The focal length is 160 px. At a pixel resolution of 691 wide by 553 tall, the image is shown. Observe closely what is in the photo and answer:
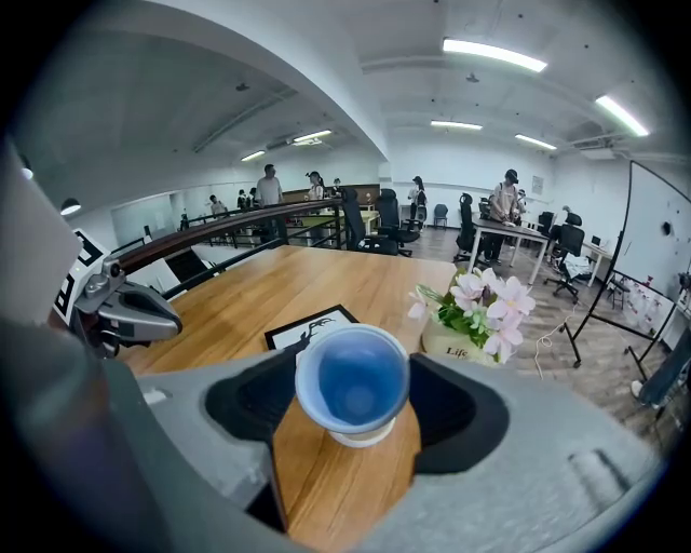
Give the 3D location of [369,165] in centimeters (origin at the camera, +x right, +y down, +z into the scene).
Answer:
(65.5, -349.3, 479.8)

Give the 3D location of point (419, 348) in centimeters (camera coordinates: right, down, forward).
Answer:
(14.5, 15.9, 30.7)

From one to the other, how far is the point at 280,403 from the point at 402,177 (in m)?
5.789

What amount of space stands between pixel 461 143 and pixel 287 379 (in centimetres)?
622.5

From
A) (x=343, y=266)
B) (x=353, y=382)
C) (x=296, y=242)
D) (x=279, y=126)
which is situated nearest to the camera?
(x=353, y=382)

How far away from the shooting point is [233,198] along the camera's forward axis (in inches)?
196.24

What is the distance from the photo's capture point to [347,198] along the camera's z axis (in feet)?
5.665

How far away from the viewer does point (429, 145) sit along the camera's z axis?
155.04 inches

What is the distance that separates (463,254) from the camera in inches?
101.27

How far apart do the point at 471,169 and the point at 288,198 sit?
20.239ft

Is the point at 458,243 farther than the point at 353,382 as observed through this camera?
Yes

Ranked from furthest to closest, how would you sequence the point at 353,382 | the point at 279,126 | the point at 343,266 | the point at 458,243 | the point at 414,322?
the point at 279,126 → the point at 458,243 → the point at 343,266 → the point at 414,322 → the point at 353,382

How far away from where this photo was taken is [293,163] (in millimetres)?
5202

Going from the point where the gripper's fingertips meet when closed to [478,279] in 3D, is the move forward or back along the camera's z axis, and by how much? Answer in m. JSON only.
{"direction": "forward", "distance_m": 0.111}

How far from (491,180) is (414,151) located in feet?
8.402

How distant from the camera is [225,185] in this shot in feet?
14.952

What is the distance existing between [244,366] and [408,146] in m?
5.984

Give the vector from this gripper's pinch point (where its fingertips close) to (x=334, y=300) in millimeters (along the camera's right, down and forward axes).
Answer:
(-39, 31, 363)

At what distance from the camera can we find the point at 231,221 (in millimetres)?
759

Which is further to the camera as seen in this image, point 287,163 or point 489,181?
point 287,163

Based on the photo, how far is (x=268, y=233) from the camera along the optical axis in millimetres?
3238

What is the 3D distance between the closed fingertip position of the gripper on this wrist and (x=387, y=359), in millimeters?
33

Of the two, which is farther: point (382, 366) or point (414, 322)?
point (414, 322)

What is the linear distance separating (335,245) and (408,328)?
210.0cm

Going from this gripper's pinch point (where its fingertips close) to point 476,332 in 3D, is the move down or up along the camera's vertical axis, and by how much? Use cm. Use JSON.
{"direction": "down", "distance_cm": 3.4}

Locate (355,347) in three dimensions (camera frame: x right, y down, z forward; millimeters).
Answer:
(4, 51, 105)

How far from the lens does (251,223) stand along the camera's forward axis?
0.887 m
